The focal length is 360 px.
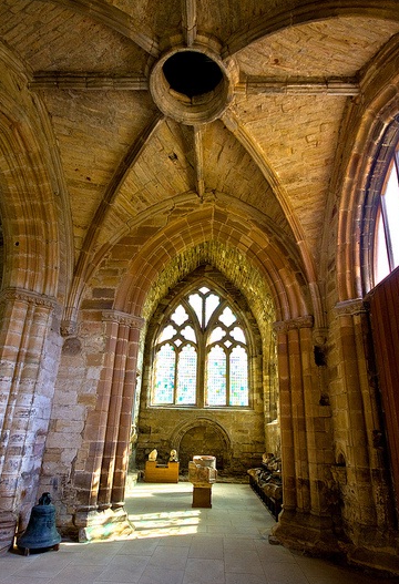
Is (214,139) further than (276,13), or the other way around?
(214,139)

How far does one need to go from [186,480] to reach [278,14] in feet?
37.4

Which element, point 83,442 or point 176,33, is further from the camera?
point 83,442

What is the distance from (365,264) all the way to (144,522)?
5.68 m

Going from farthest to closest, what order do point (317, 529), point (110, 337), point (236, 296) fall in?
point (236, 296)
point (110, 337)
point (317, 529)

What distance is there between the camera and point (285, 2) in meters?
4.24

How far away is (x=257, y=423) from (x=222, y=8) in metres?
11.1

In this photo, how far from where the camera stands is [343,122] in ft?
18.4

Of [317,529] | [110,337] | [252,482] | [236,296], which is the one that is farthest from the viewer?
[236,296]

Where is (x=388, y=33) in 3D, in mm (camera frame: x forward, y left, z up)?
(4394, -2289, 3140)

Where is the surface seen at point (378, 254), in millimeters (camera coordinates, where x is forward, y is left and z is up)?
(5701, -2791, 593)

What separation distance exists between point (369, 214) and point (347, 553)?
15.9 ft

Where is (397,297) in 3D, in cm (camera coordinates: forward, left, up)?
(465, -251, -7)

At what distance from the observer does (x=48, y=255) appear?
19.8 feet

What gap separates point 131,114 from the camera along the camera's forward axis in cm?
577

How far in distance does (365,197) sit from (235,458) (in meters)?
9.28

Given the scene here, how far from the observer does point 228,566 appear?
4353 millimetres

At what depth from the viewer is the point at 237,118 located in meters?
5.68

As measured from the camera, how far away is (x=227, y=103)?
5.29 m

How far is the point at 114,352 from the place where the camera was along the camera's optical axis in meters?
6.53

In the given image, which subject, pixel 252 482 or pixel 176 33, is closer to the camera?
pixel 176 33

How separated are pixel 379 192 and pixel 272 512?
6.22 meters

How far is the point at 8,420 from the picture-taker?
195 inches
